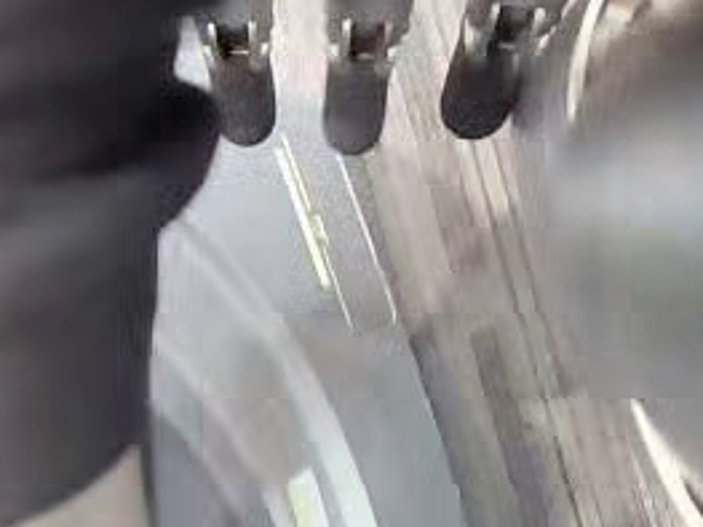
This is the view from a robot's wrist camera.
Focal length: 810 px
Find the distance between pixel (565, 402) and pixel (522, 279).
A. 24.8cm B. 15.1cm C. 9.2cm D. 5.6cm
C.
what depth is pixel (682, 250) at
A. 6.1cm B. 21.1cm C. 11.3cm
C.
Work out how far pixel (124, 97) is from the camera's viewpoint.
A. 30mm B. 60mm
B.
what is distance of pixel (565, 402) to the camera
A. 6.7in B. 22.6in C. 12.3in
B.
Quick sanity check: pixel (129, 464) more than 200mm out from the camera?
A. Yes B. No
B.
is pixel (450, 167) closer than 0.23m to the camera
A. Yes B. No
B.
